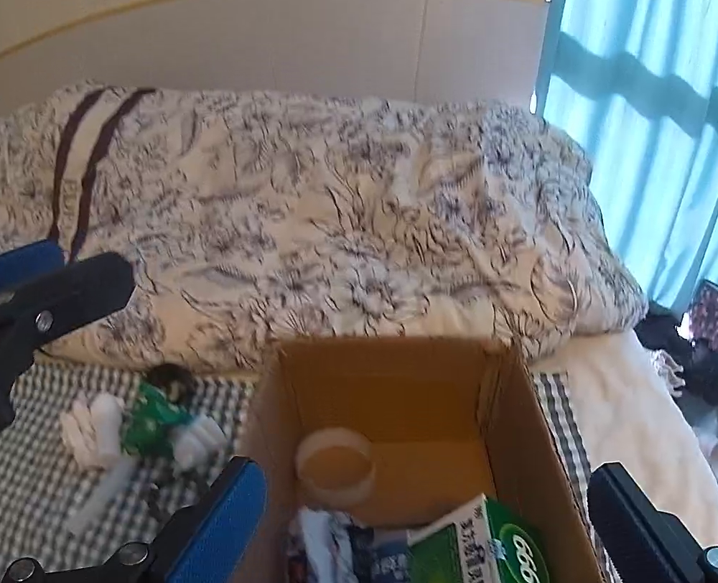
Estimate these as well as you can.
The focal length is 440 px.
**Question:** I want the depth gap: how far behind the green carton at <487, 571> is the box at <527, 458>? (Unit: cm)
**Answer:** 10.9 cm

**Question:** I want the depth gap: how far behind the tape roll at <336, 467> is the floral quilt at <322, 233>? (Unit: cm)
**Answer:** 23.8 cm

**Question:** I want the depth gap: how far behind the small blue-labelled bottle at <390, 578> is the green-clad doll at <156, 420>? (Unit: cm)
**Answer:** 16.5 cm

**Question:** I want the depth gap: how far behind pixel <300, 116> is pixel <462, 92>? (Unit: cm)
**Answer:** 34.2 cm

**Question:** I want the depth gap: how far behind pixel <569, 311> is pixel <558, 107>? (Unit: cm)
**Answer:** 67.2 cm

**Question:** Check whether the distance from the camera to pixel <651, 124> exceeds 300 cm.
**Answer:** no

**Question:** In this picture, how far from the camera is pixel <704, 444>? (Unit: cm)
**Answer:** 106.6 cm

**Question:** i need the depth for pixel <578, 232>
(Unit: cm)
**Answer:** 63.3 cm

